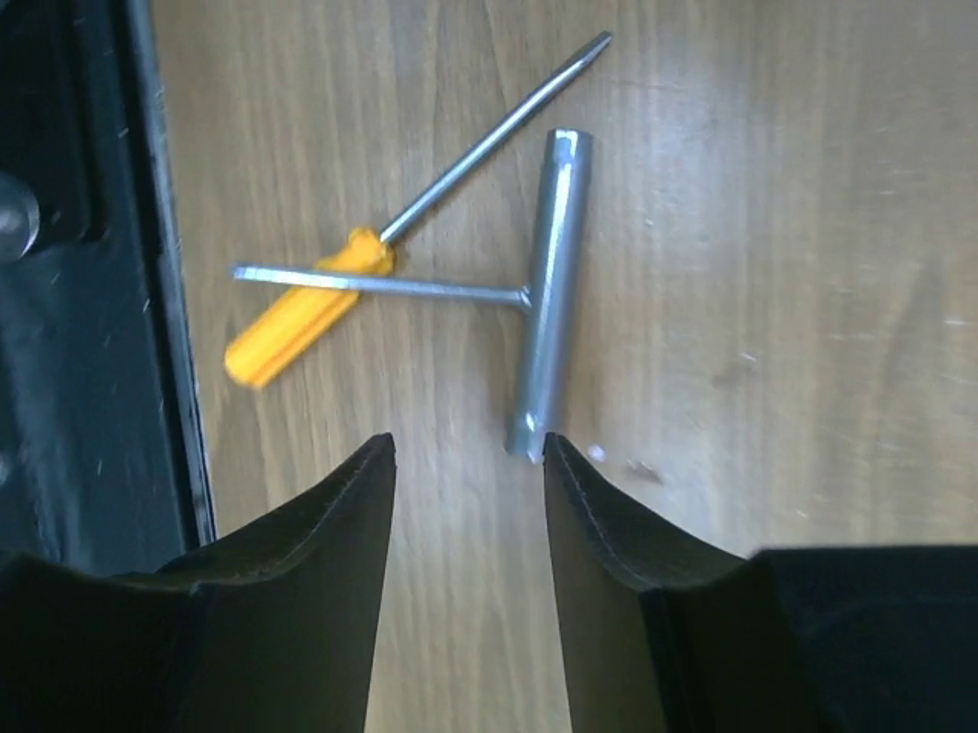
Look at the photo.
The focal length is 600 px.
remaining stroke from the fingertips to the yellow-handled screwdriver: 0.057 metres
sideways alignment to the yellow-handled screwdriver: 0.057 metres to the left
